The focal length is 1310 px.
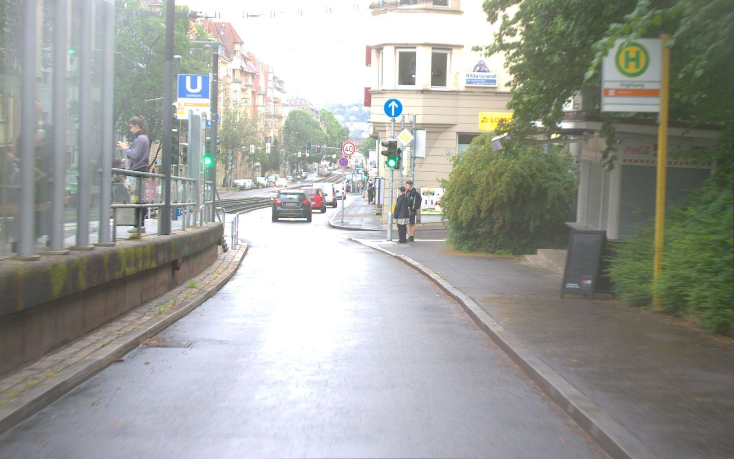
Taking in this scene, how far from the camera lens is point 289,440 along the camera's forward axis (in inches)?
327

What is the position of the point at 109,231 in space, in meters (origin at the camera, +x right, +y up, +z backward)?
(-2.93, -0.08, -15.05)

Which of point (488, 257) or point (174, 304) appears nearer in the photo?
point (174, 304)

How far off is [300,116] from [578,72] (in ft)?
114

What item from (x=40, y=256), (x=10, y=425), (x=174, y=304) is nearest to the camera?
(x=10, y=425)

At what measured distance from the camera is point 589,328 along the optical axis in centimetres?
1463

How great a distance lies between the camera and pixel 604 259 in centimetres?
1952

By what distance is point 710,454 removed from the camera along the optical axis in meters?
7.42

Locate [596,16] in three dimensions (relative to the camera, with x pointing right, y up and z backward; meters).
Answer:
(3.10, 2.76, -17.48)

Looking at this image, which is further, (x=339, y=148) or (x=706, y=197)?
(x=339, y=148)

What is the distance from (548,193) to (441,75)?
19.2m

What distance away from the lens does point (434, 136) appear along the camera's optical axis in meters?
43.8

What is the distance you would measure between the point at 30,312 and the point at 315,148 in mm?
42992

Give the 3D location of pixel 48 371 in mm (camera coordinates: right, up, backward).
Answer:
(-2566, -1182, -10625)

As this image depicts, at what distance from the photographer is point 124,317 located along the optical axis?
49.4 feet

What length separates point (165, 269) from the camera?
58.8 feet

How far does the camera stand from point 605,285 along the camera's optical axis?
764 inches

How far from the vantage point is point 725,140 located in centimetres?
2053

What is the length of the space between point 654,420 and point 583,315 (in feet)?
26.1

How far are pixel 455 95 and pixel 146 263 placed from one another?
36.5 meters

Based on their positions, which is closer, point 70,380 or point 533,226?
point 70,380

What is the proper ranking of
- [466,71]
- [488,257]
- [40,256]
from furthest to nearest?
[466,71] → [488,257] → [40,256]

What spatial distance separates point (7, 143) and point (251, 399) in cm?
274
